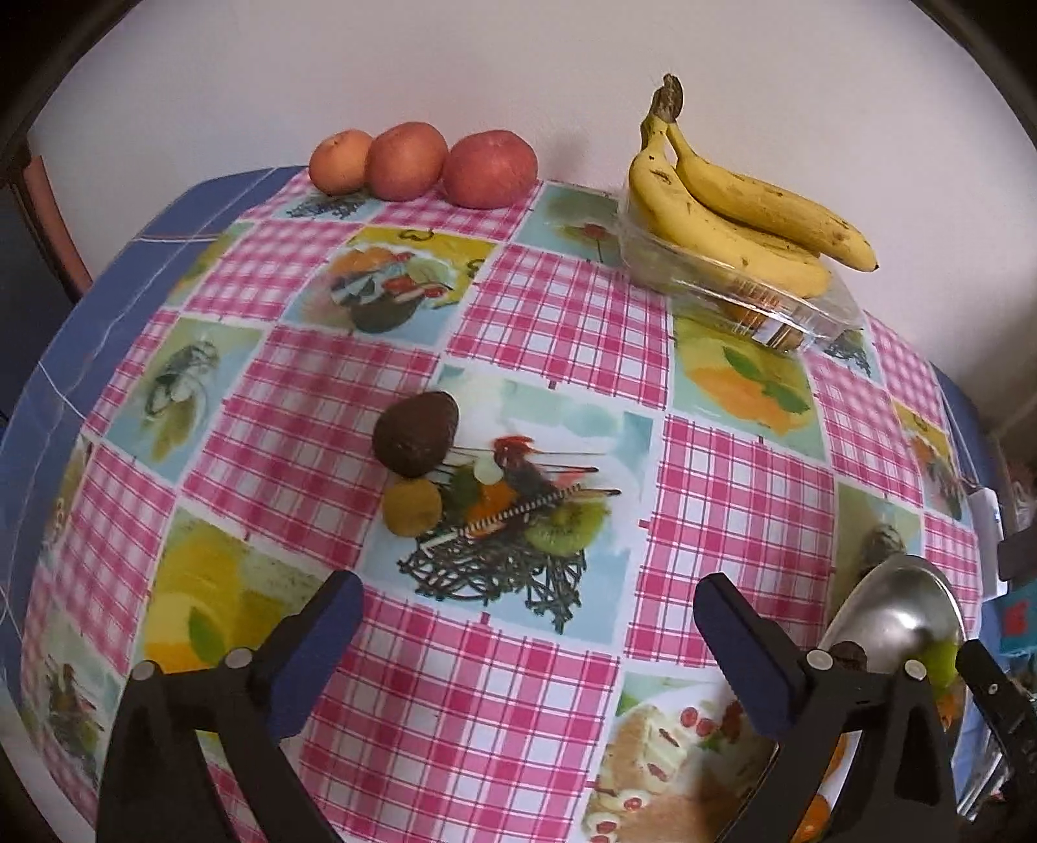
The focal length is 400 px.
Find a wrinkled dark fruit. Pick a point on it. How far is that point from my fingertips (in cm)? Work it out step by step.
Where the fingertips would meet: at (524, 559), depth: about 13.1 cm
Wrinkled dark fruit: at (412, 437), depth: about 16.2 cm
Forward = object depth - fingertip depth = 16.2 - 13.1 = 3.1 cm
Right of the fingertips: about -4.7 cm
Down from the fingertips: about -4.3 cm
Straight-line distance = sqrt(forward^2 + right^2 + down^2) = sqrt(3.1^2 + (-4.7)^2 + (-4.3)^2) = 7.1 cm
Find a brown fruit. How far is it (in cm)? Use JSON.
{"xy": [405, 159], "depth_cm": 25.3}
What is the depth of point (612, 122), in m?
0.262
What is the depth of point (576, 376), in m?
0.209
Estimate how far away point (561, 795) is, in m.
0.125
